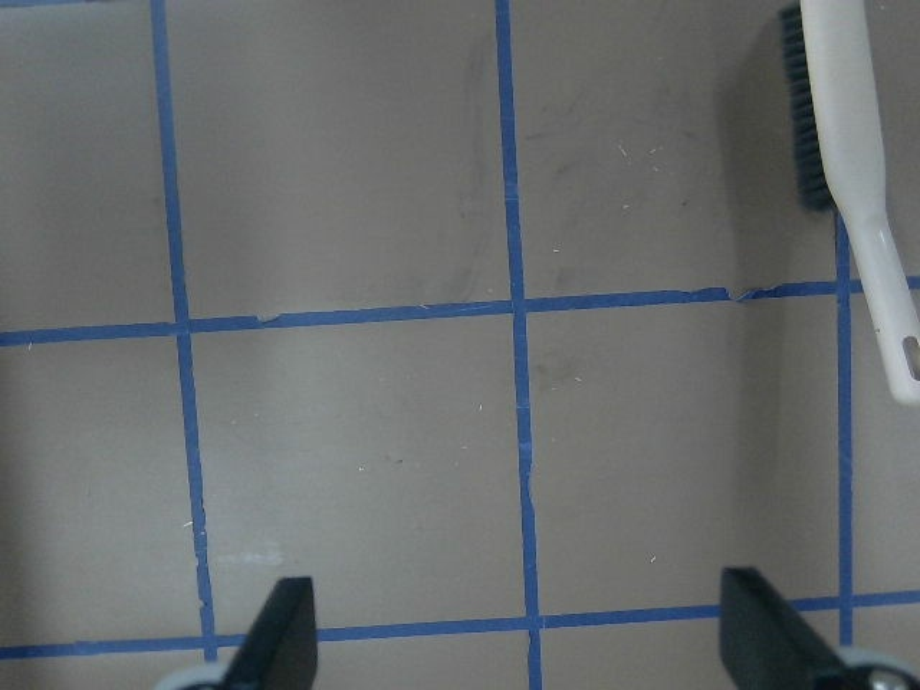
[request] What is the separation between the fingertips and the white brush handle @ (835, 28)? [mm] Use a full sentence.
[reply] The distance separating the white brush handle @ (835, 28) from the fingertips is 428 mm.
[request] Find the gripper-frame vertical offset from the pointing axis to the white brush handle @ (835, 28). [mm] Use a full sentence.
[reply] For the arm to point straight at the white brush handle @ (835, 28), its up/down shift in the tool frame is 231 mm up.
